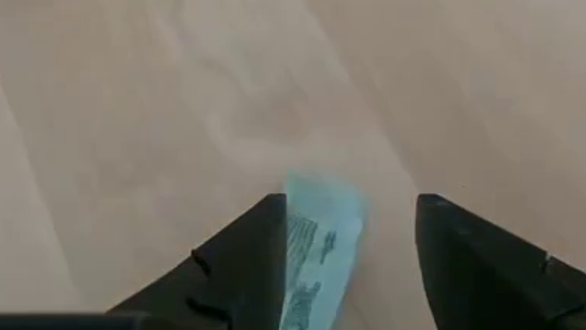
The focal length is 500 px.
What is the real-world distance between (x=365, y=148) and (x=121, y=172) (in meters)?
0.069

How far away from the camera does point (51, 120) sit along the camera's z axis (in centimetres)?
13.9

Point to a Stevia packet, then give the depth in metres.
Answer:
(312, 263), 0.136 metres

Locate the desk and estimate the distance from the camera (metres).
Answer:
(39,157), 0.136 metres

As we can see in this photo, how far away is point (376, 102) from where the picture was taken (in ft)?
0.492

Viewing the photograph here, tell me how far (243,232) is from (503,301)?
4.1 centimetres

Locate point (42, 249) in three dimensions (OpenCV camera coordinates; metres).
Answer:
(-0.065, 0.022, 0.130)

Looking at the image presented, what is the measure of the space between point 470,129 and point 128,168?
0.333 ft

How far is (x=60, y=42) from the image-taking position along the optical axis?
0.145 metres

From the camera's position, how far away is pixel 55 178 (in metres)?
0.135

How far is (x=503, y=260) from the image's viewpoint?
0.074 metres

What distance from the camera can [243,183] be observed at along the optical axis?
0.458 ft

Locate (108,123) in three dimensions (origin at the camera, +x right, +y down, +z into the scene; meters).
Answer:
(-0.052, -0.012, 0.140)

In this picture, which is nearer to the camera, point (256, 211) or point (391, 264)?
point (256, 211)

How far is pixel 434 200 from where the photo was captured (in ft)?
0.336

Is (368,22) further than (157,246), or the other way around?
(368,22)

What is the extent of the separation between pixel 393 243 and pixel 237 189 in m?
0.046

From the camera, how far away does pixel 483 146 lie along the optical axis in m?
0.149
